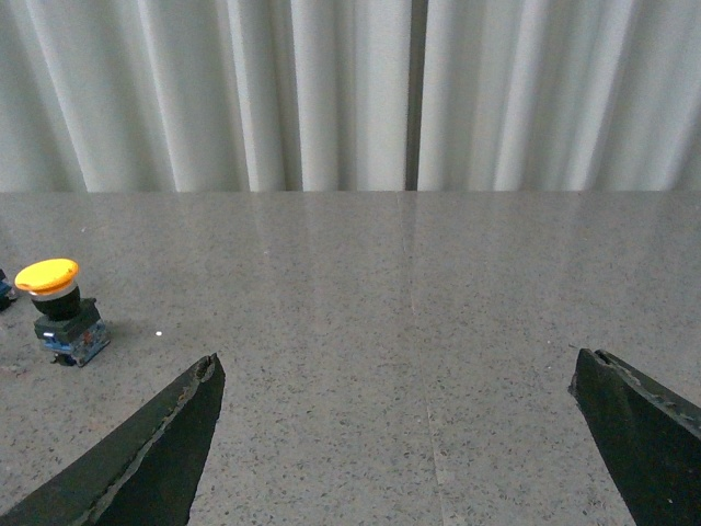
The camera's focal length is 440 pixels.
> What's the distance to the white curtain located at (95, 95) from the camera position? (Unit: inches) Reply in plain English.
The white curtain located at (95, 95) lies at roughly 25.0 in from the camera.
